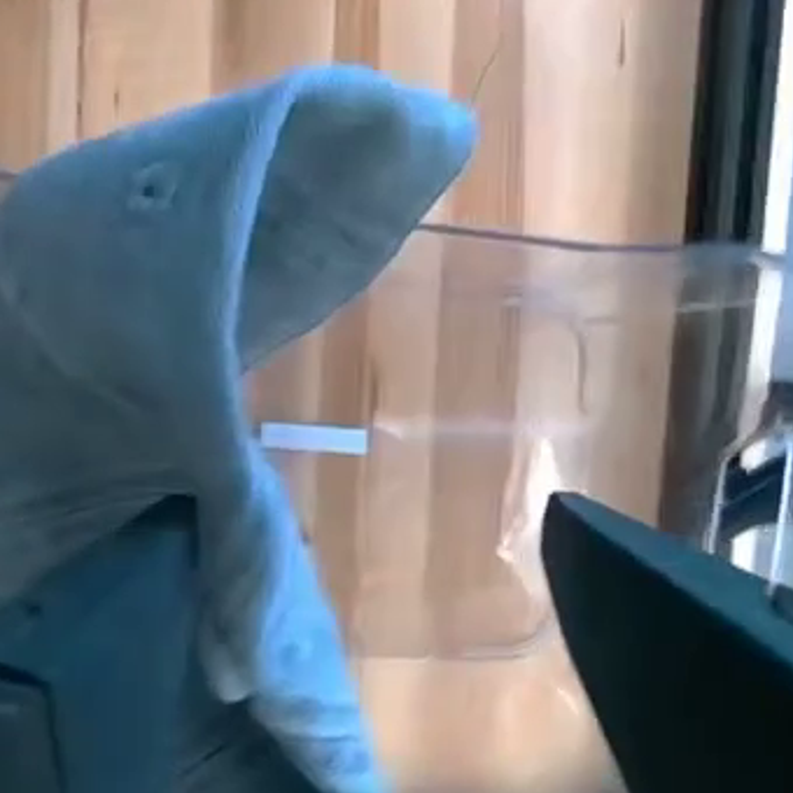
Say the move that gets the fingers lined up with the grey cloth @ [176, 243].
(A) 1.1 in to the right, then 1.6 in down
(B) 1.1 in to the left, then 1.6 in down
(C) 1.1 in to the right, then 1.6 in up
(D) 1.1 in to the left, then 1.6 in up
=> D
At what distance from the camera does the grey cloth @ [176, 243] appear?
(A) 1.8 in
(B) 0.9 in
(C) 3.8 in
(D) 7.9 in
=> C
